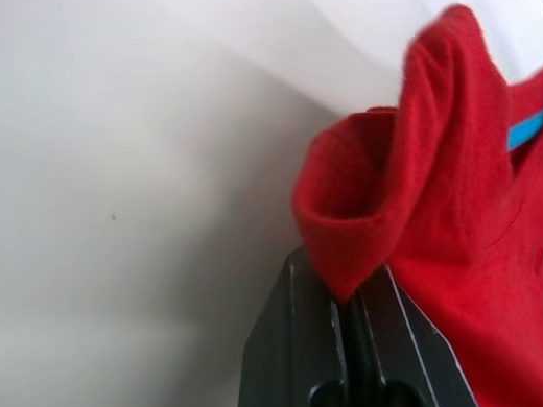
how about the surface at (x=286, y=18), is it farther than 0.092 m from the camera
(yes/no)

yes

what is distance of the surface at (x=301, y=77) to the camera

around 0.119 m

Find out if the surface at (x=165, y=16) is farther than 0.2 m from the camera
(yes/no)

no

what depth is the surface at (x=263, y=338) at

around 0.063 m

What distance is the surface at (x=219, y=200) from the camera at?

around 0.091 m

Quick one: depth of the surface at (x=340, y=76)?

around 0.133 m

